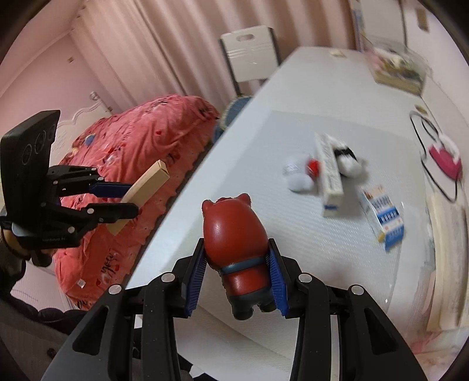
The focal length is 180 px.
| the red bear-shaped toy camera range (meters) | 0.104 |
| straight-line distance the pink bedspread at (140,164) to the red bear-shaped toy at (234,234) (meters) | 1.085 |
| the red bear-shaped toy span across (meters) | 0.038 |
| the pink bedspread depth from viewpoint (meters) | 0.997 |
